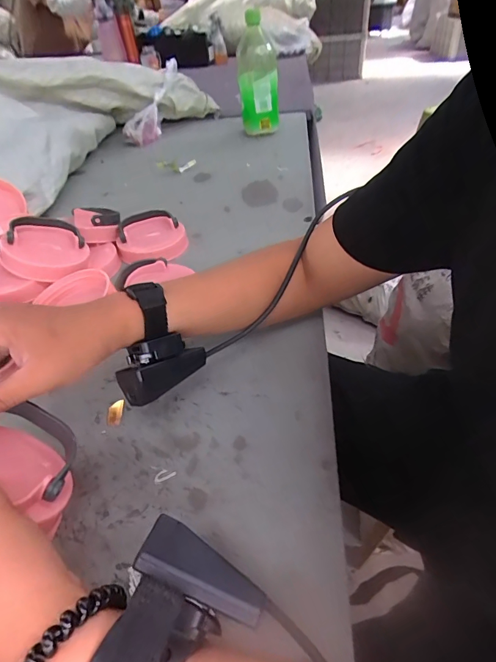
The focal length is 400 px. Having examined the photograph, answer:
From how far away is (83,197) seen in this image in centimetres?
69.9

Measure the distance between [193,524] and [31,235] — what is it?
0.39 m

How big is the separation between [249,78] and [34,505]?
85.9cm

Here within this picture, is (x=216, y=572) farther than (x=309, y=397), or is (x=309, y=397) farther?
(x=309, y=397)

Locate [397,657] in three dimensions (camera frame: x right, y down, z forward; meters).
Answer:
(0.123, 0.267, 0.328)

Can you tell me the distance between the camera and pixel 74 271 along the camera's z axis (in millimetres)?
464

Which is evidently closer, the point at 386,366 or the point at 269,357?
the point at 269,357

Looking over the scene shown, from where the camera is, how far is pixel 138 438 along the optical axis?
0.34 meters

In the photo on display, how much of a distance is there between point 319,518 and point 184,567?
0.11 meters

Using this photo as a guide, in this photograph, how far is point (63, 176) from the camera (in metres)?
0.70

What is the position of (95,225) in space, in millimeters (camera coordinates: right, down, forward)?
(-205, -142, 538)

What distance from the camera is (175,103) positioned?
0.88 meters

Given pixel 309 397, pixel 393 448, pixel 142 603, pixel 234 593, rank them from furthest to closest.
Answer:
pixel 393 448 → pixel 309 397 → pixel 234 593 → pixel 142 603

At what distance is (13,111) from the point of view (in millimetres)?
715

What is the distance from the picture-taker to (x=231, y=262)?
375 mm

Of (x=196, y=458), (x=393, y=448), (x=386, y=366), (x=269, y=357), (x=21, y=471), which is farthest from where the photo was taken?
(x=386, y=366)

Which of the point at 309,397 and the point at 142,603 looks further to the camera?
the point at 309,397

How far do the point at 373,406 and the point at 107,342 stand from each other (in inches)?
13.01

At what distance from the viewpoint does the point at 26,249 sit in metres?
0.46

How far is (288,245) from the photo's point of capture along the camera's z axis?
0.39m

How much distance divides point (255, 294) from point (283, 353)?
7.0cm

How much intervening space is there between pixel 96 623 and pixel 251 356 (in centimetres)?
25.3

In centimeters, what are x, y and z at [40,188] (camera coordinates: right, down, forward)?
(-33.6, -23.1, 64.8)
